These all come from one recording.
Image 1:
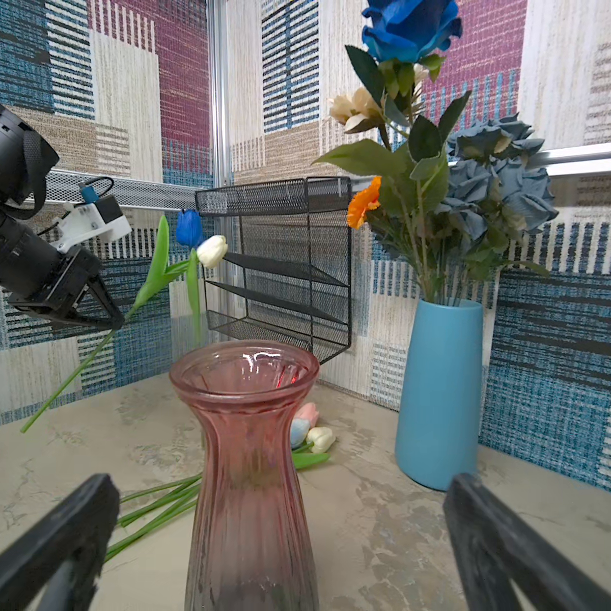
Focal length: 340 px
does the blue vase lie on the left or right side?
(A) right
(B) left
A
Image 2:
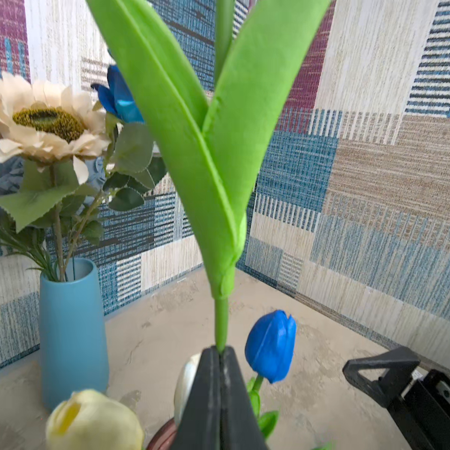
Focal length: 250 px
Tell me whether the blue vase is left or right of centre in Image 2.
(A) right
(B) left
B
